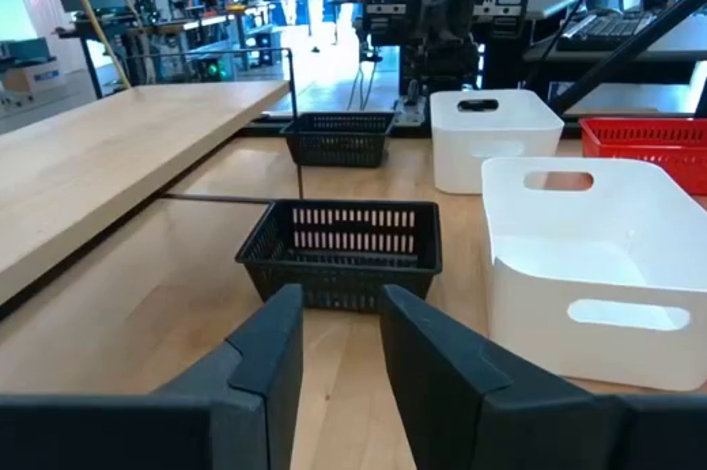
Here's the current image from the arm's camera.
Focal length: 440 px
The white basket located at (611, 285) never gets reached by a sideways scan starting at the image centre if the scan goes which way, left or right?
=> Left
Sweeping sideways from the photo's centre, which direction gets you to the white basket located at (611, 285) before you hit the edge, right or left?
=> Right
